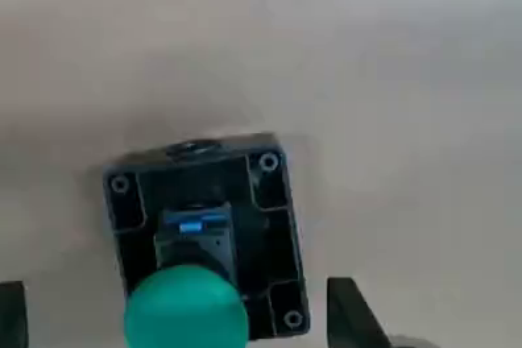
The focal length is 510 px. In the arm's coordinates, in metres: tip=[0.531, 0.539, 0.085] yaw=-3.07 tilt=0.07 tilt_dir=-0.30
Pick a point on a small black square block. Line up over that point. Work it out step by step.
Small black square block: at (207, 228)
Spot straight below the gripper: (186, 266)
Gap right in the picture ≈ 0.005 m
Gap up in the picture ≈ 0.004 m
Picture right, in the arm's axes = (cos(yaw), sin(yaw)) = (cos(-3.07), sin(-3.07)) = (-0.997, -0.072)
Picture up, in the arm's axes = (-sin(yaw), cos(yaw)) = (0.072, -0.997)
Move = gap right × picture right + gap up × picture up = 0.005 × (-0.997, -0.072) + 0.004 × (0.072, -0.997) = (-0.005, -0.004) m
New position = tip + move = (0.531, 0.539) + (-0.005, -0.004) = (0.526, 0.535) m
Length of the move = √((-0.005)² + (-0.004)²) = 0.006 m
Lined up already (within 0.02 m)? 0.006 < 0.02, so yes
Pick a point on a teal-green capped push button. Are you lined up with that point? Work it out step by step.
Teal-green capped push button: at (186, 323)
Spot straight below the gripper: (186, 266)
Gap right in the picture ≈ 0.001 m
Gap up in the picture ≈ -0.016 m
Picture right, in the arm's axes = (cos(yaw), sin(yaw)) = (cos(-3.07), sin(-3.07)) = (-0.997, -0.072)
Picture up, in the arm's axes = (-sin(yaw), cos(yaw)) = (0.072, -0.997)
Move = gap right × picture right + gap up × picture up = 0.001 × (-0.997, -0.072) + (-0.016) × (0.072, -0.997) = (-0.002, 0.016) m
New position = tip + move = (0.531, 0.539) + (-0.002, 0.016) = (0.529, 0.555) m
Length of the move = √((-0.002)² + 0.016²) = 0.016 m
Lined up (within 0.02 m)? 0.016 < 0.02, so yes
